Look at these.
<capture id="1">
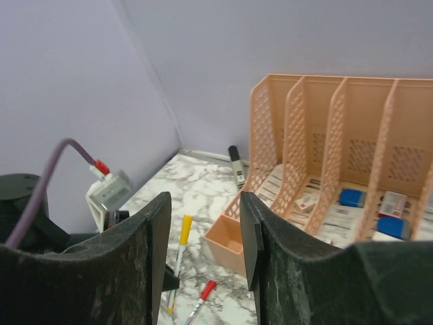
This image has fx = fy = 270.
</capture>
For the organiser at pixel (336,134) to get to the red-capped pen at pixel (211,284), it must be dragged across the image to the left.
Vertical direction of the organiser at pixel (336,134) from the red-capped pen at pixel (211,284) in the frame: up
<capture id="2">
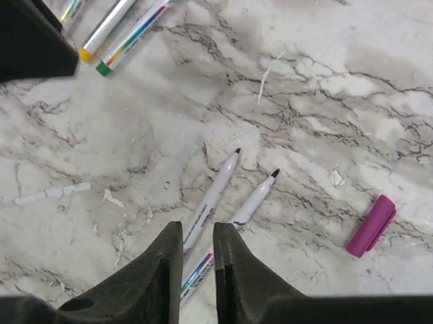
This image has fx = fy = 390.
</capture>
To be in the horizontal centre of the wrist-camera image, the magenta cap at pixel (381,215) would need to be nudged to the left.
